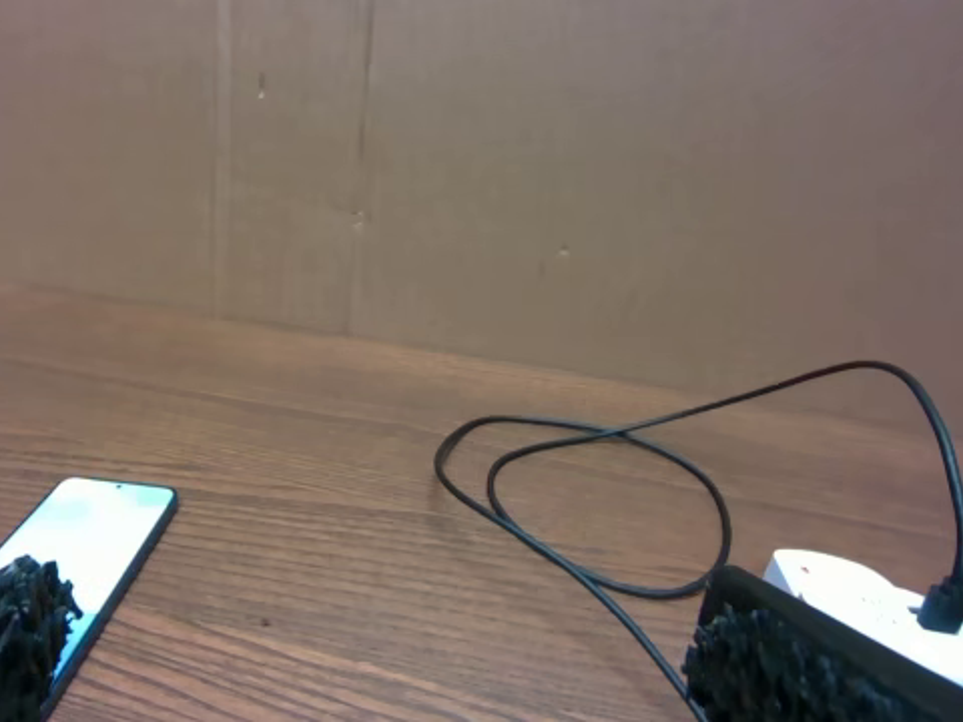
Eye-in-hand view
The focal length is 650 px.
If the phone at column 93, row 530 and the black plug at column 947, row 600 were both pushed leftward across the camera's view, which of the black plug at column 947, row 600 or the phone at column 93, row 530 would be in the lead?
The phone.
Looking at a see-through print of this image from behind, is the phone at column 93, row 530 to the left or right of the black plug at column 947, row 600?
Right.
